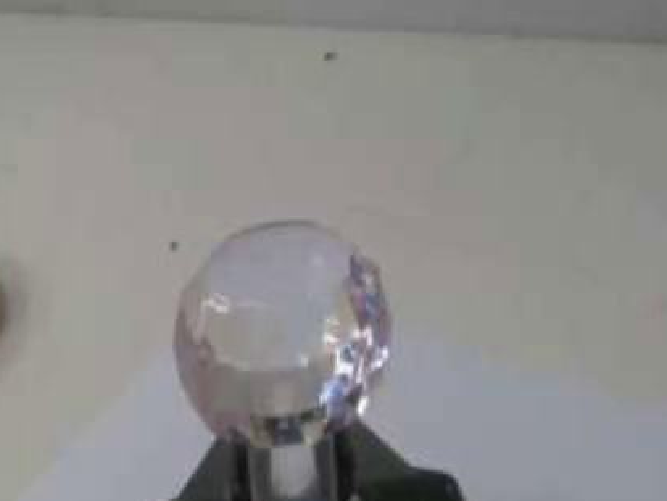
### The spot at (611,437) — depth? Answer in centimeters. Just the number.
19.2

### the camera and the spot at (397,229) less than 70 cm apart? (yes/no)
yes

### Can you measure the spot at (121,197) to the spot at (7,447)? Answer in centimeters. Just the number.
11.8

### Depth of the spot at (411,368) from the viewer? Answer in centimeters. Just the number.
21.7

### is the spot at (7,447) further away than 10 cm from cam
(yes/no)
yes

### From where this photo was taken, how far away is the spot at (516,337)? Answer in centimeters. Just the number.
22.3

